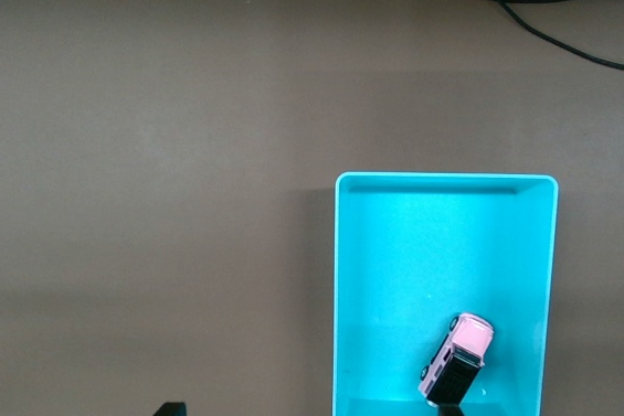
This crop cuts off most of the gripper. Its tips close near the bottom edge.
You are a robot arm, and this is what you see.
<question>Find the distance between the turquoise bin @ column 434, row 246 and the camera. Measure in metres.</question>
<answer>~0.571 m</answer>
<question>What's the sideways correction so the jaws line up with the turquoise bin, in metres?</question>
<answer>right by 0.134 m</answer>
